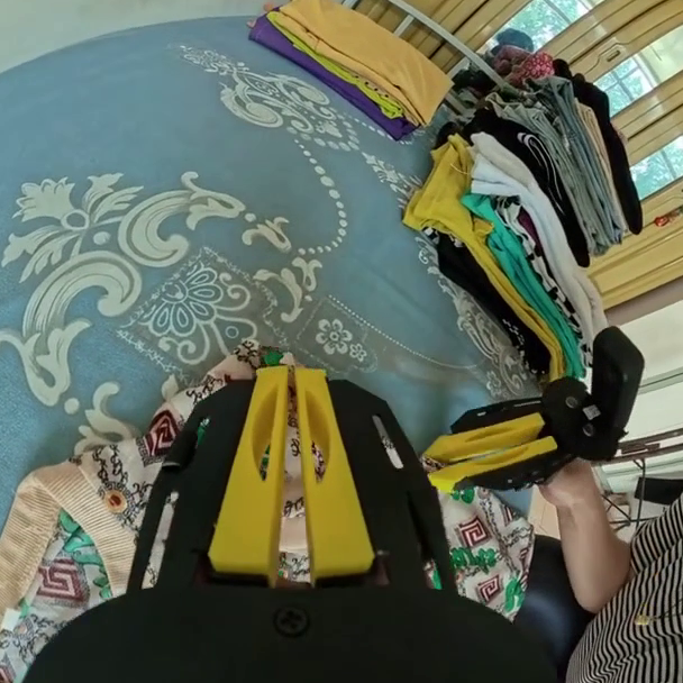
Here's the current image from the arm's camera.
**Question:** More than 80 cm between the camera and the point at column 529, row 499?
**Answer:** nope

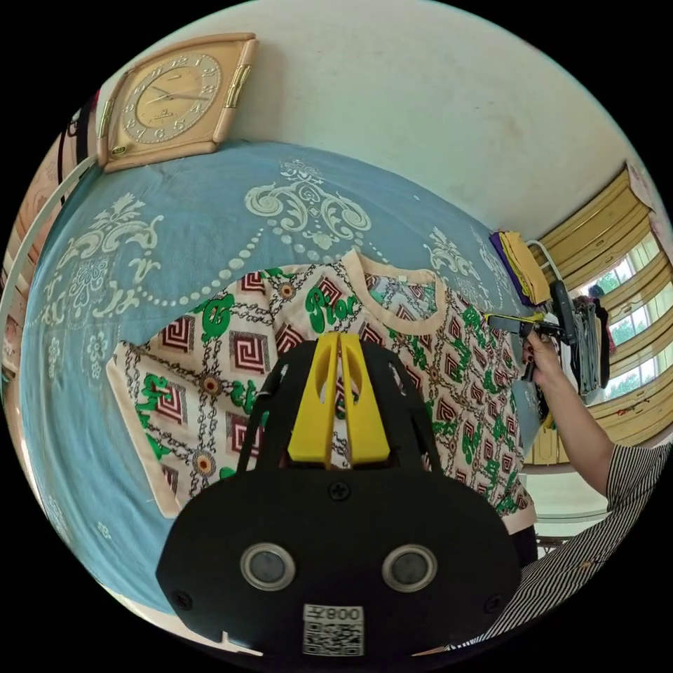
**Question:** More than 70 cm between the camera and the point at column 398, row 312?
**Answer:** nope

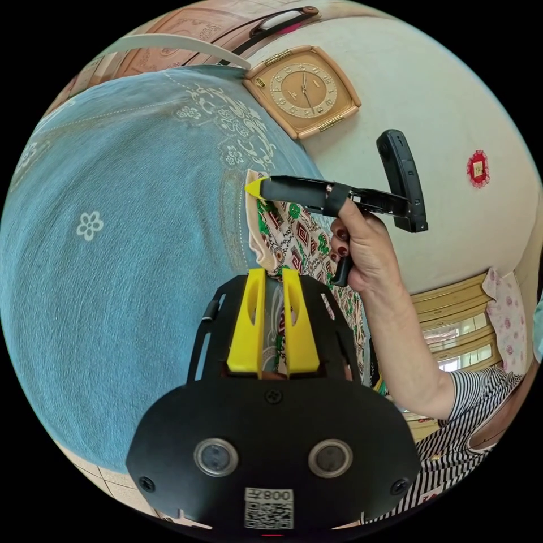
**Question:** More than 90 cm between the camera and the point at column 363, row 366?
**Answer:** nope

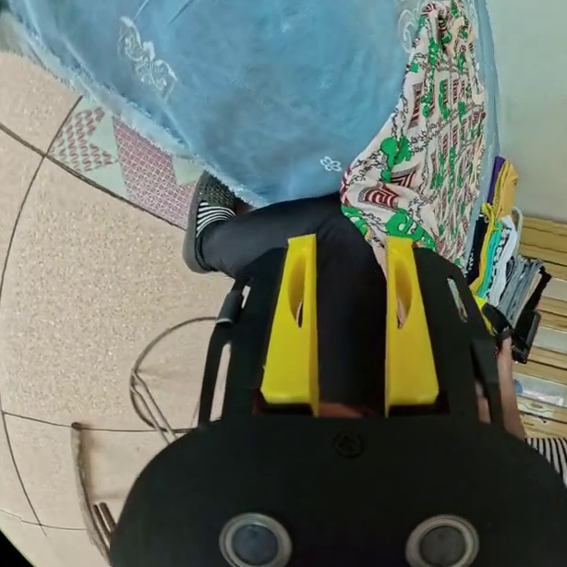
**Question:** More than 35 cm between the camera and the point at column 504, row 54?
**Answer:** yep

